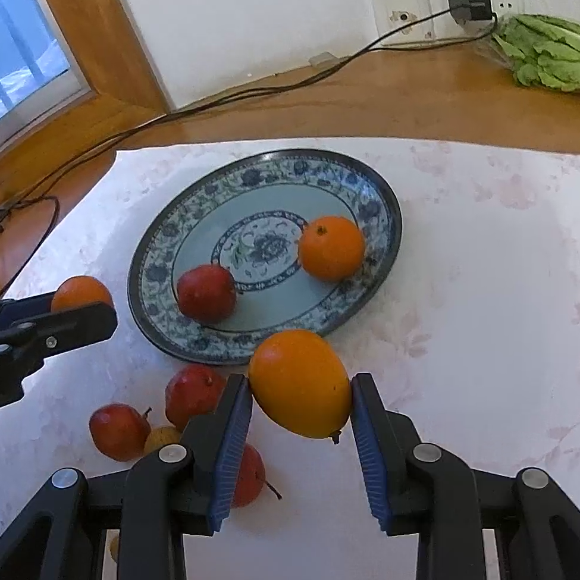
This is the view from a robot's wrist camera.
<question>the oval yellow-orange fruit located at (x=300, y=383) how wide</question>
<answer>2.9 cm</answer>
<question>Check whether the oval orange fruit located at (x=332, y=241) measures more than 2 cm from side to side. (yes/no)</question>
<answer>yes</answer>
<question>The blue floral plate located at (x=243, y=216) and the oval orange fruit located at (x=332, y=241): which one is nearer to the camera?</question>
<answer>the oval orange fruit</answer>
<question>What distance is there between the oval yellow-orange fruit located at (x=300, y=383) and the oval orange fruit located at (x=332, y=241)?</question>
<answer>9.2 cm</answer>
